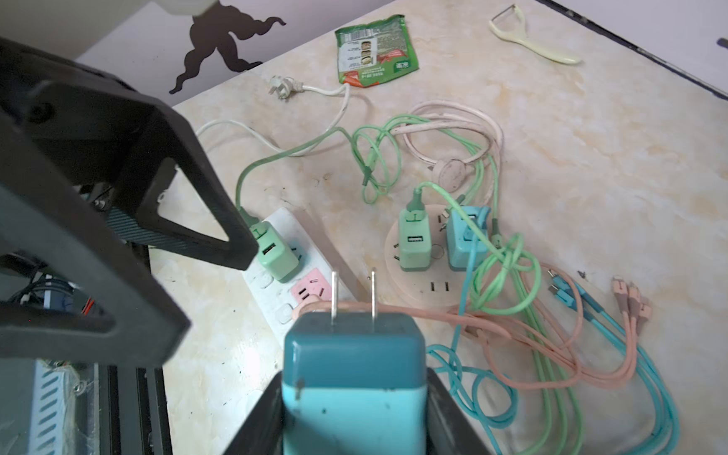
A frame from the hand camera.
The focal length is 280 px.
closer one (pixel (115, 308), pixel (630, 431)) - pixel (115, 308)
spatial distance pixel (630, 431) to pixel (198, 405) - 36.7 cm
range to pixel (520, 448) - 22.9 cm
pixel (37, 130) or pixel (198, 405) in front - pixel (37, 130)
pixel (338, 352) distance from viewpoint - 7.7 cm
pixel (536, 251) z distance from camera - 29.6 cm
